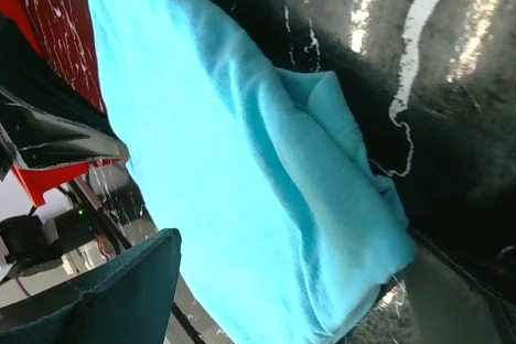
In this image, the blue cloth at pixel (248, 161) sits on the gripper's left.
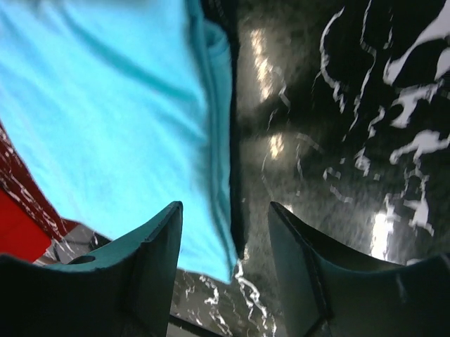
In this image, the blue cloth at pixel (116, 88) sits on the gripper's left.
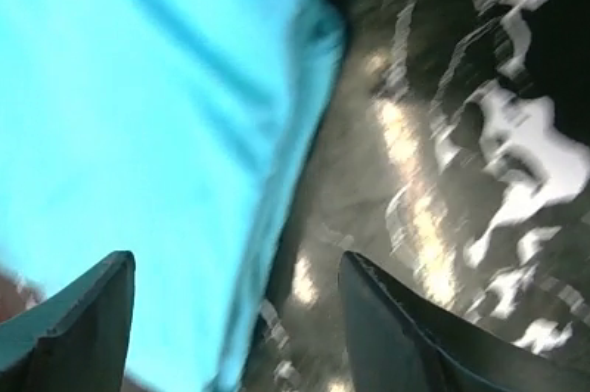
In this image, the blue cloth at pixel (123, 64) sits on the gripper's left.
